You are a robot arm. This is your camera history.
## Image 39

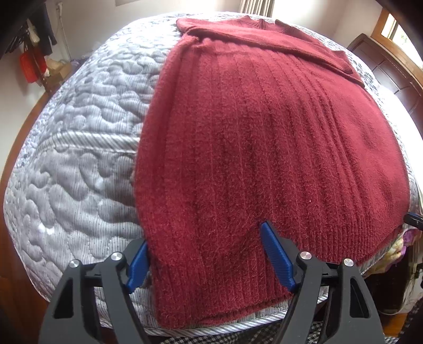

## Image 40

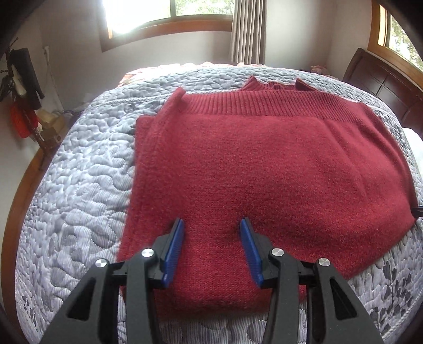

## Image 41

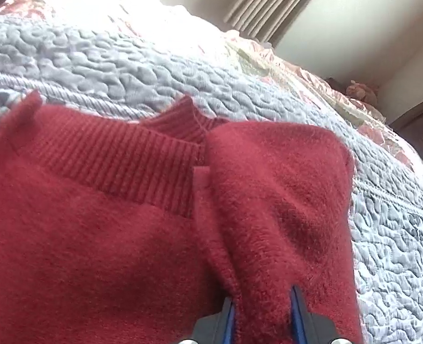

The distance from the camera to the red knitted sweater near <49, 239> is 15 cm.
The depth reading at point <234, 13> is 141 cm.
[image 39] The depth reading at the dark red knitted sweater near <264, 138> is 13 cm.
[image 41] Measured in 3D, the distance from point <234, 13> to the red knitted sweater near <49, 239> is 158 cm.
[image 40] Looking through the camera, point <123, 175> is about 16 cm away.
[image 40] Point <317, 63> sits 123 cm from the camera.
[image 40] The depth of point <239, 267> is 10 cm.
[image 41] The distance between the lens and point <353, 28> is 147 cm.
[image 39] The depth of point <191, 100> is 13 cm.
